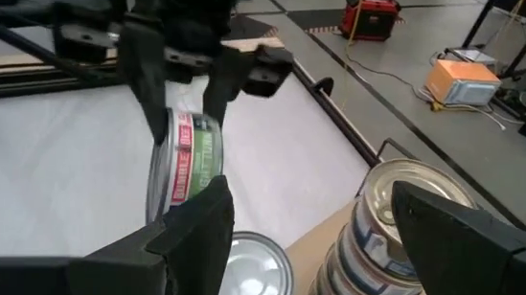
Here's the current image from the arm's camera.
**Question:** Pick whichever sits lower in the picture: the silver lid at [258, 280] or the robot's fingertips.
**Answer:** The silver lid at [258, 280] is lower in the picture.

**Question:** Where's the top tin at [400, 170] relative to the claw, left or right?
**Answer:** Right.

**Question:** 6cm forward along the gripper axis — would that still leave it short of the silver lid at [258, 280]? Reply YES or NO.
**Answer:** YES.

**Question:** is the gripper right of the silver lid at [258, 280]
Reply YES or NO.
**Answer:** YES.

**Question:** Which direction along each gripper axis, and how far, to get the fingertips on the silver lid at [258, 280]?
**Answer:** Shift 0.036m left, 0.149m down and 0.107m forward.

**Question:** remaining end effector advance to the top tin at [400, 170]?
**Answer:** 0.130m ahead.

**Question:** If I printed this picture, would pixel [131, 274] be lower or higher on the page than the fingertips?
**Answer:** Pixel [131, 274] is lower in the picture.

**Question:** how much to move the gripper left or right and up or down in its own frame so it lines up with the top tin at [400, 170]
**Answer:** You'd move 0.080m right and 0.056m down.

